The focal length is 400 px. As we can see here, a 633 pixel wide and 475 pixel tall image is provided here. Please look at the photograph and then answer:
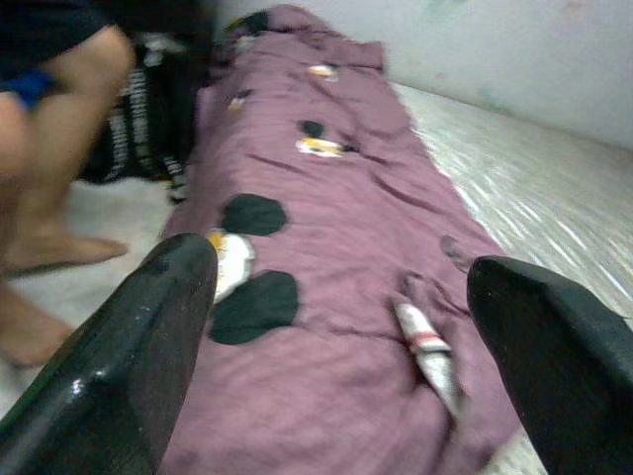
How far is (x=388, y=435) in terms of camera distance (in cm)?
29.7

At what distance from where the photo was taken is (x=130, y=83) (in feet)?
3.336

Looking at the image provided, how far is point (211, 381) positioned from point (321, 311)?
4.86 inches

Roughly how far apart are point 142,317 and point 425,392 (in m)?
0.305

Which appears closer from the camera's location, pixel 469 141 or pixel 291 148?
pixel 291 148

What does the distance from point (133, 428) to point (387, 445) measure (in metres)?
0.272

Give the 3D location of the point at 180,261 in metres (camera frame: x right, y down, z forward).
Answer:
(-0.028, 0.005, 0.082)

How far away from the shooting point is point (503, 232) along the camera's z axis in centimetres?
72.6

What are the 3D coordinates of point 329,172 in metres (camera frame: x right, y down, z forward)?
(0.018, -0.105, 0.670)

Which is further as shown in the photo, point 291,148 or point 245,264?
point 291,148

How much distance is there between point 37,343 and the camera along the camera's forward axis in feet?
2.396

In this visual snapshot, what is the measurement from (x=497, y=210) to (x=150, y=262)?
81.5 centimetres

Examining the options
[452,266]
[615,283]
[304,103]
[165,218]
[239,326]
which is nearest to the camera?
[239,326]

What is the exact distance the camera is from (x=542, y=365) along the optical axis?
7.2cm

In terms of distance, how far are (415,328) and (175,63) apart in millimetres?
964

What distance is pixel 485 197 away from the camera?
82.4cm

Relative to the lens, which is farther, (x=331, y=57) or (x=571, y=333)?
(x=331, y=57)

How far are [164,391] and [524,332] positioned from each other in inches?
2.69

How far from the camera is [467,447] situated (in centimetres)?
28.1

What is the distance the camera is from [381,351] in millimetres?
379

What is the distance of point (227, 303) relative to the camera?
0.402 meters

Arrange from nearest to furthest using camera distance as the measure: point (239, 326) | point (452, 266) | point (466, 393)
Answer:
point (466, 393) → point (239, 326) → point (452, 266)

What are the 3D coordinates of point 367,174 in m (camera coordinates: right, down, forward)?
(0.084, -0.106, 0.700)
